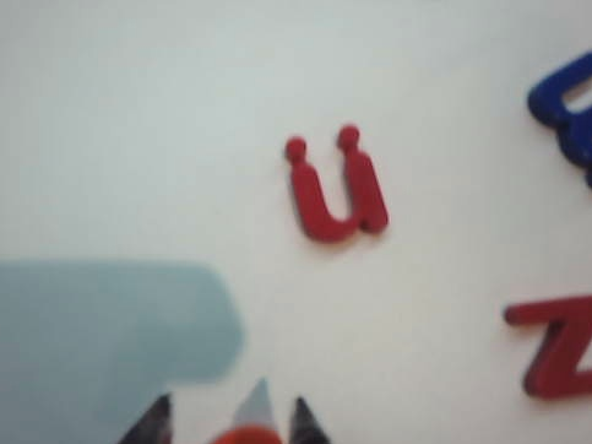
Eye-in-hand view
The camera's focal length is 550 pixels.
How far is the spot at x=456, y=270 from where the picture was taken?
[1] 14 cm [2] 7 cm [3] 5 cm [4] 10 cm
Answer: 1
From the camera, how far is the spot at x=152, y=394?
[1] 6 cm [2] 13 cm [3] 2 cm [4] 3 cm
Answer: 2
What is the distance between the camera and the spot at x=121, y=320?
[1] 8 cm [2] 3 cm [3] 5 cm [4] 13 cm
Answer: 4
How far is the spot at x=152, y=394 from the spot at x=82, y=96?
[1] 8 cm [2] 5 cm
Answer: 1
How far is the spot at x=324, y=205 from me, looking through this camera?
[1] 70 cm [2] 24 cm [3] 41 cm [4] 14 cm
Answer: 4
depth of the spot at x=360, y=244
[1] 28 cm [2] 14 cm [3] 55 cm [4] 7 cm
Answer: 2
